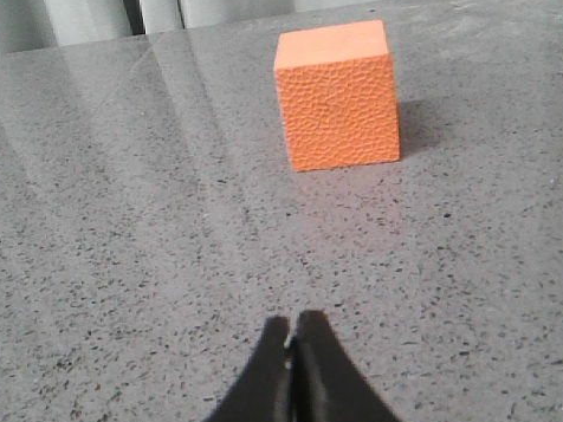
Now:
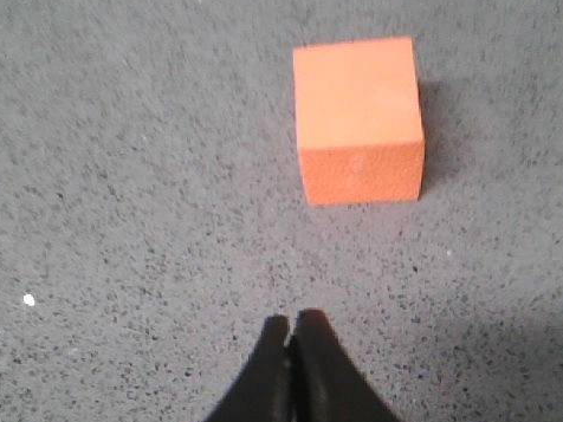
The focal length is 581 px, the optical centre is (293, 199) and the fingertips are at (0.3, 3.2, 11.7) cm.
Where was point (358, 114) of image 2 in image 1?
[331, 50]
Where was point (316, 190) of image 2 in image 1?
[296, 141]
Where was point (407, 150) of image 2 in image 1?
[376, 72]
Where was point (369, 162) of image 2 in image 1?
[343, 92]
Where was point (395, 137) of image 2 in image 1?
[363, 54]
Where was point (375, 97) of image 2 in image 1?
[347, 43]
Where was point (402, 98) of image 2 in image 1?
[371, 40]
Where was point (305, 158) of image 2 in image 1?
[281, 85]
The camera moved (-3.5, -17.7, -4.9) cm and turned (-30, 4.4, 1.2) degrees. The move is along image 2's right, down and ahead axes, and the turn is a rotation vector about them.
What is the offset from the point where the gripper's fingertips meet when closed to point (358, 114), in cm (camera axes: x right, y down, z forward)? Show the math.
Match in image 1: (331, 50)
Lens distortion: small
Corrected for the turn = (331, 50) rotated by (30, -4.4, -1.2) degrees = (282, -369)
Disparity in y = -369 − 114 = -483 px
Pixels from centre = -369 − 199 = -568 px
Depth = (focal length × move down − pixels from centre × move ahead) ÷ disparity = (581 × (-17.7) − (-568) × (-4.9)) ÷ (-483) = (-10283.7 − 2783.2) ÷ (-483) = -13066.9 ÷ (-483) = 27.1 cm
Right of the camera = (x − centre x) × depth ÷ focal length = (358 − 293) × 27.1 ÷ 581 = 3.0 cm
Down from the camera = (y − centre y) × depth ÷ focal length = (114 − 199) × 27.1 ÷ 581 = -4.0 cm
From the fingertips = (right, down, depth) − fingertips = (3.0, -4.0, 27.1) − (0.3, 3.2, 11.7) = (2.7, -7.2, 15.4) cm
Would the fingertips close on that exact spot? no
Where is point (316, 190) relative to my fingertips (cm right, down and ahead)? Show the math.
Match in image 1: (296, 141)
Lens distortion: small
Corrected for the turn = (296, 141) rotated by (30, -4.4, -1.2) degrees = (241, -219)
Disparity in y = -219 − 190 = -409 px
Pixels from centre = -219 − 199 = -418 px
Depth = (focal length × move down − pixels from centre × move ahead) ÷ disparity = (581 × (-17.7) − (-418) × (-4.9)) ÷ (-409) = (-10283.7 − 2048.2) ÷ (-409) = -12331.9 ÷ (-409) = 30.2 cm
Right of the camera = (x − centre x) × depth ÷ focal length = (316 − 293) × 30.2 ÷ 581 = 1.2 cm
Down from the camera = (y − centre y) × depth ÷ focal length = (190 − 199) × 30.2 ÷ 581 = -0.5 cm
From the fingertips = (right, down, depth) − fingertips = (1.2, -0.5, 30.2) − (0.3, 3.2, 11.7) = (0.9, -3.7, 18.5) cm
Would the fingertips close on that exact spot? no
